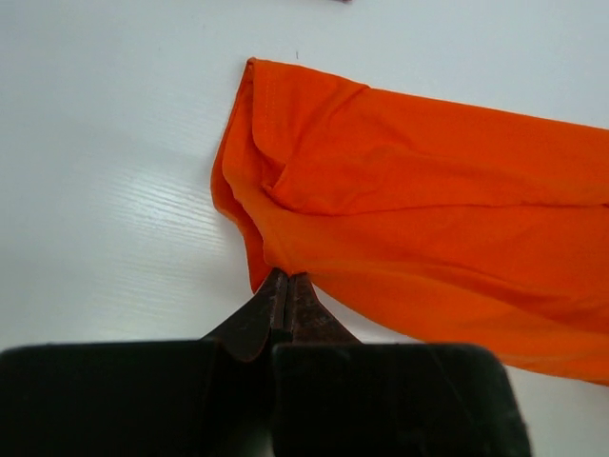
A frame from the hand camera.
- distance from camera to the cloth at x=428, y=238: 34.1 cm
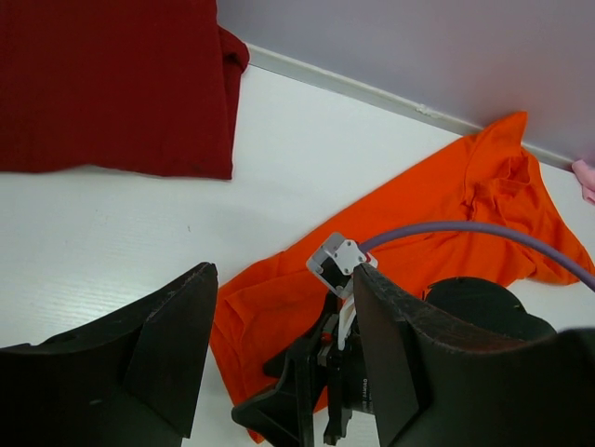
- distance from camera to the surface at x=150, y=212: 38.4 cm
